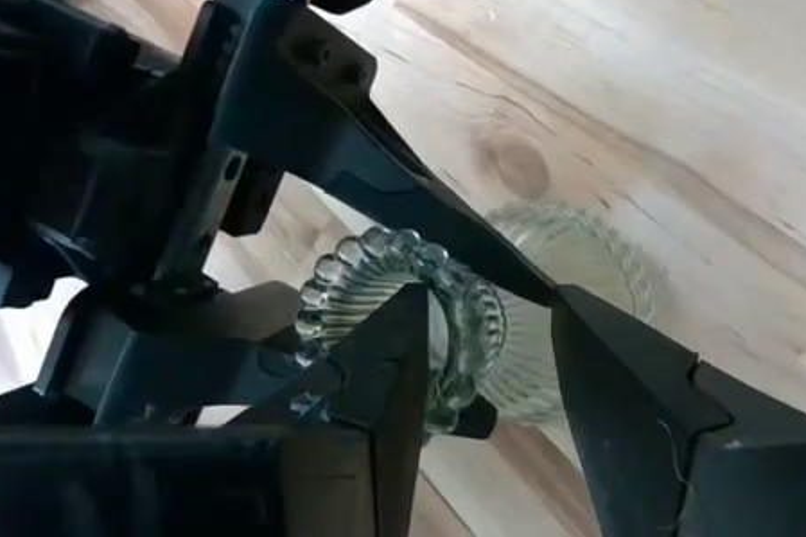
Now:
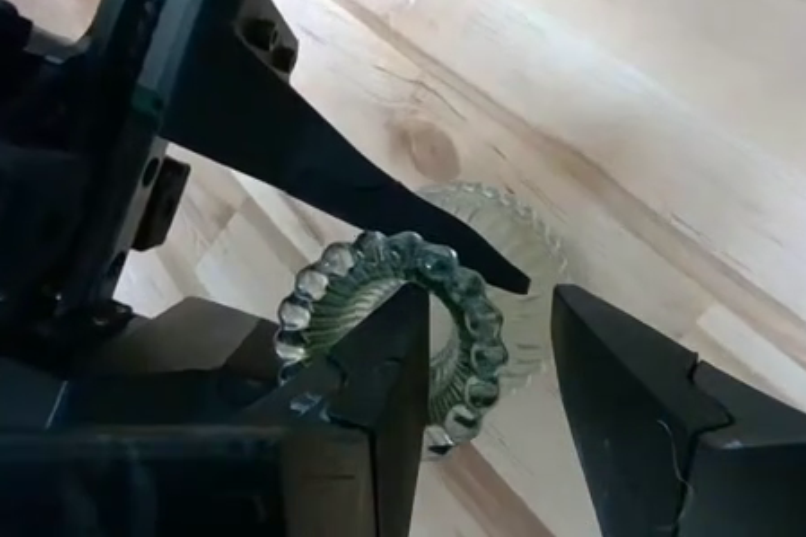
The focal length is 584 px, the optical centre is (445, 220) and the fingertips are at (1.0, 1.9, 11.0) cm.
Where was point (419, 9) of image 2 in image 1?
[499, 24]
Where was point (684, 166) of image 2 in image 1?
[793, 171]
